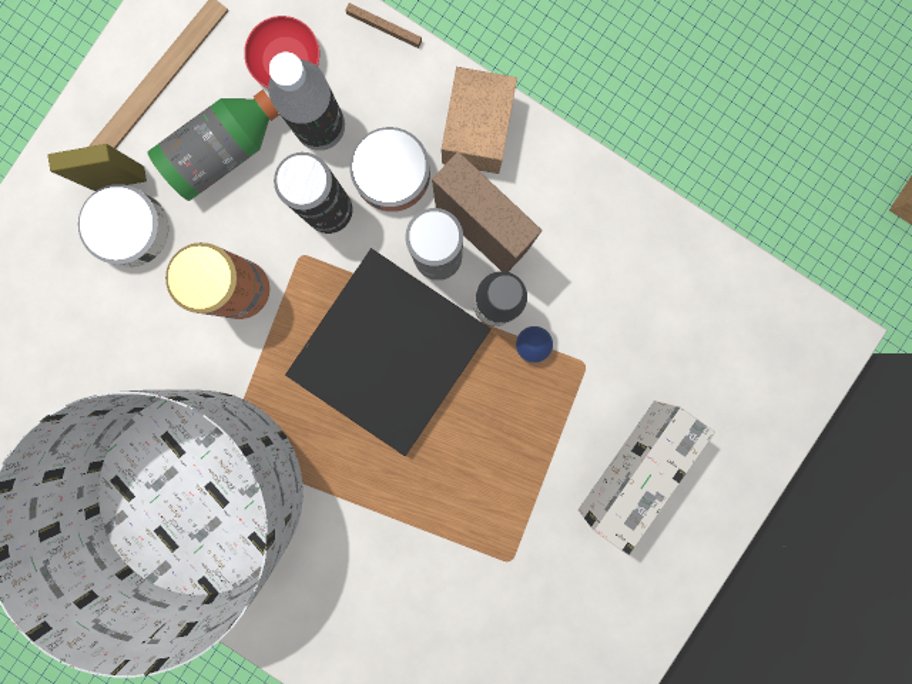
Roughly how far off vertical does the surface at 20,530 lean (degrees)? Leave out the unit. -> 2
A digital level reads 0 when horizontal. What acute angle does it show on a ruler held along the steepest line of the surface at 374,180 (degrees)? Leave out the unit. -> 0
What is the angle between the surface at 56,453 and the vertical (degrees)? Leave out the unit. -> 3
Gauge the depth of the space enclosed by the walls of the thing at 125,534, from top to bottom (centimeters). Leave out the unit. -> 17
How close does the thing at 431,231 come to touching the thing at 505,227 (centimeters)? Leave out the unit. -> 1
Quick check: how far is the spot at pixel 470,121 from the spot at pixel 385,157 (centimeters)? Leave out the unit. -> 10
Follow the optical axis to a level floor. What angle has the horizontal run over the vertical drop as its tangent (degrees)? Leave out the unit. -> 1
